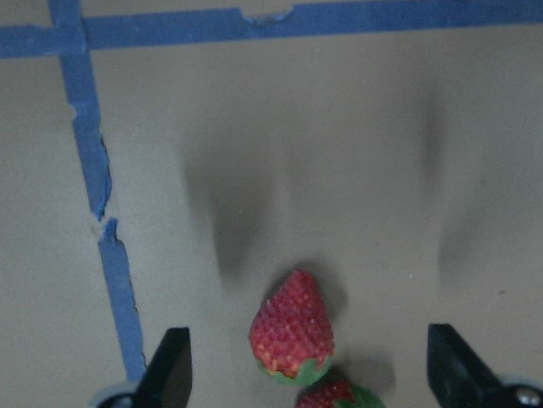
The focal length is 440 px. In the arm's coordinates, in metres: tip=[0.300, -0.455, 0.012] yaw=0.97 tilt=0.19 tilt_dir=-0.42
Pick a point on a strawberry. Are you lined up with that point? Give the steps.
Strawberry: pixel (289, 332)
Spot straight below the gripper: (307, 340)
Offset right in the picture ≈ -0.006 m
Offset up in the picture ≈ 0.008 m
Picture right, in the arm's axes = (cos(yaw), sin(yaw)) = (cos(0.97), sin(0.97)) = (0.565, 0.825)
Picture up, in the arm's axes = (-sin(yaw), cos(yaw)) = (-0.825, 0.565)
Move = offset right × picture right + offset up × picture up = -0.006 × (0.565, 0.825) + 0.008 × (-0.825, 0.565) = (-0.010, 0.000) m
Goal = tip + move = (0.300, -0.455) + (-0.010, 0.000) = (0.290, -0.455) m
Length of the move = √((-0.010)² + 0.000²) = 0.010 m
Lined up (within 0.02 m)? 0.010 < 0.02, so yes
